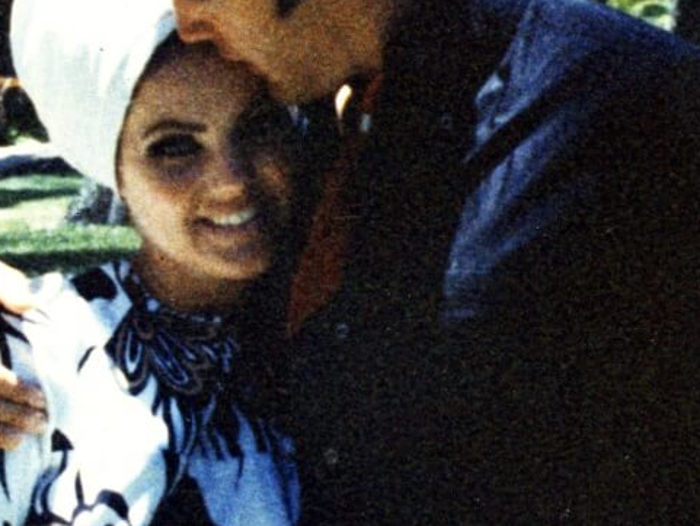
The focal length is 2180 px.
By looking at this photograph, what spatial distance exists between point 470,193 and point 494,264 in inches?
3.1

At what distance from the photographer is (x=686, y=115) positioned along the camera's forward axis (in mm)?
1883

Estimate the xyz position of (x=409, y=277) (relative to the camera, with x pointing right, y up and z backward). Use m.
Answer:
(0.05, -0.01, -1.92)

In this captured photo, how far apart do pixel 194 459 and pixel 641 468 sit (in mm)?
397

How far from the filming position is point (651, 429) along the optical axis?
75.7 inches

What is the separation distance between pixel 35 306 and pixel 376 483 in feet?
1.33

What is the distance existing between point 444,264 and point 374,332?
89 mm

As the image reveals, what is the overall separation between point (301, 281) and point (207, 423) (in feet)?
0.54

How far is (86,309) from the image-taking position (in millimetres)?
2106

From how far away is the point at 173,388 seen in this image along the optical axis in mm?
2047

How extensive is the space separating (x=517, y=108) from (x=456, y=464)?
1.01 ft

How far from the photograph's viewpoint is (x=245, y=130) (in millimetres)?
2057

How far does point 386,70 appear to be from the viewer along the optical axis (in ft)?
6.47

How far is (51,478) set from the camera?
2005mm

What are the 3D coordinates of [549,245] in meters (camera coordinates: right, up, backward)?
(0.17, 0.02, -1.87)

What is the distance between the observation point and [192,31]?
1975 millimetres

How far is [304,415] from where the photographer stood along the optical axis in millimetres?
1984

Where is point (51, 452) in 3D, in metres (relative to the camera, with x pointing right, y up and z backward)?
(-0.28, -0.18, -2.02)
